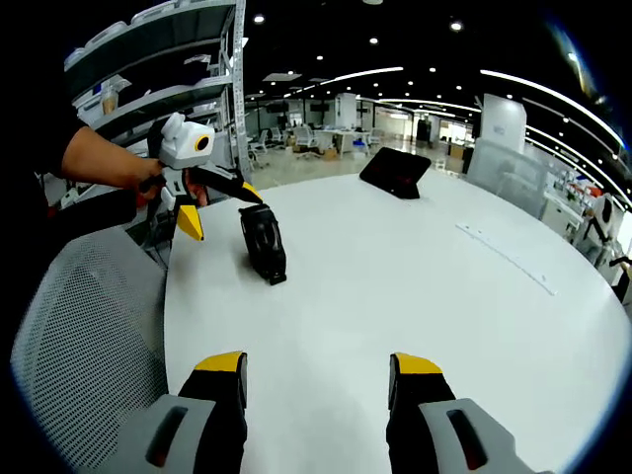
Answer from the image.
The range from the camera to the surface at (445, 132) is 164.5 inches.
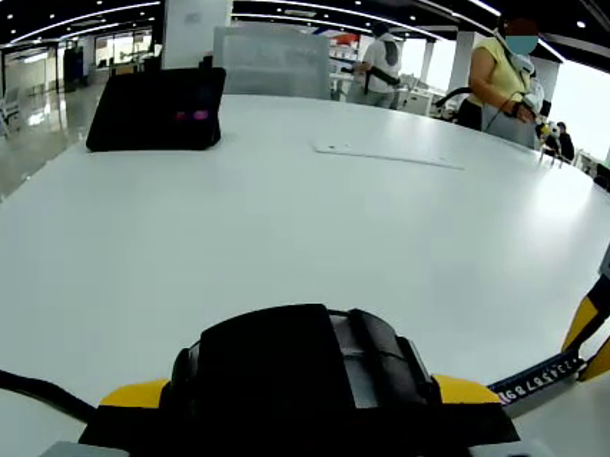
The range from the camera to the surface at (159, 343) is 6.1 inches.
